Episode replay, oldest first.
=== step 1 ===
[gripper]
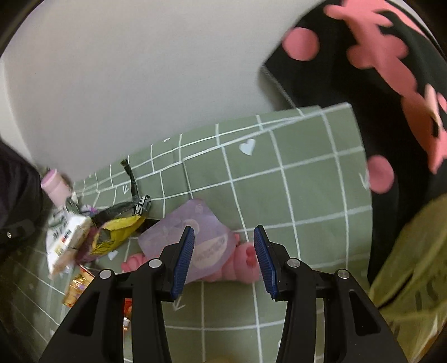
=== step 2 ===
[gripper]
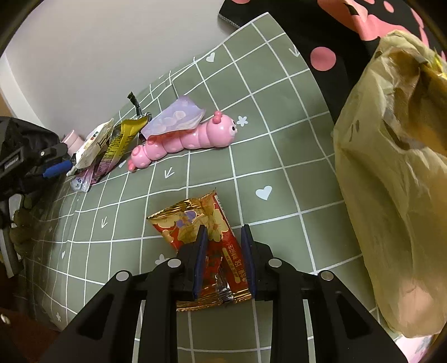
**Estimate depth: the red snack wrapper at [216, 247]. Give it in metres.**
roughly 0.108 m

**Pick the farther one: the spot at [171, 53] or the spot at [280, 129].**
the spot at [171, 53]

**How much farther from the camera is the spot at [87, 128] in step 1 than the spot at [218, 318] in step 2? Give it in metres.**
0.095 m

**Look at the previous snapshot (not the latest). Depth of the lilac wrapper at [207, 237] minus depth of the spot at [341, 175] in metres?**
roughly 0.033 m

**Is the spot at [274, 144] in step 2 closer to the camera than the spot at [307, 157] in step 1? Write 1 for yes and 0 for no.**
0

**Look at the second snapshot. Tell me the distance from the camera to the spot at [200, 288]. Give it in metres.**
roughly 0.069 m

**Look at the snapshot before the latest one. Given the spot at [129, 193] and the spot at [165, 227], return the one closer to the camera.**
the spot at [165, 227]

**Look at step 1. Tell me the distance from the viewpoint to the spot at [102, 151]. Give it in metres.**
roughly 0.226 m

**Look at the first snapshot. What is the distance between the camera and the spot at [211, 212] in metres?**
roughly 0.167 m

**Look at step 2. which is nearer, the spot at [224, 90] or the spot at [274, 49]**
the spot at [274, 49]

